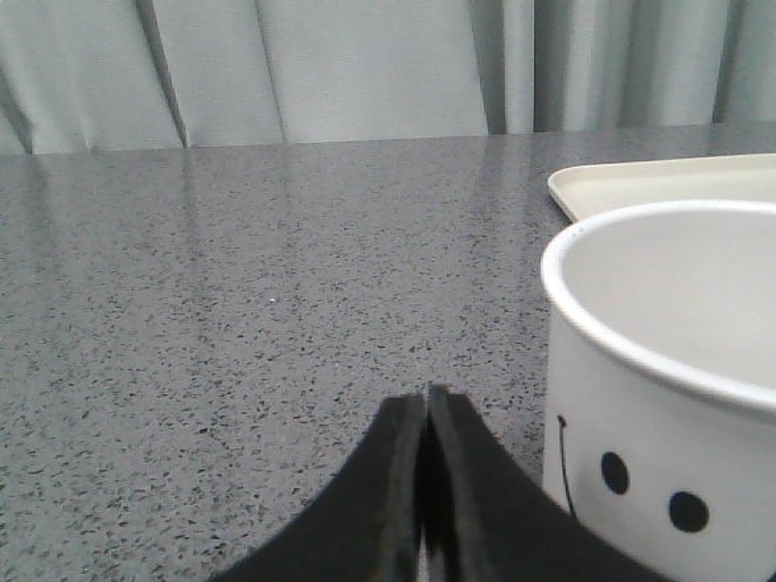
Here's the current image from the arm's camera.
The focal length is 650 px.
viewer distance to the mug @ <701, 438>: 107 mm
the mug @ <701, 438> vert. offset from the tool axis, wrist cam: 12 mm up
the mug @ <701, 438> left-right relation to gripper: Right
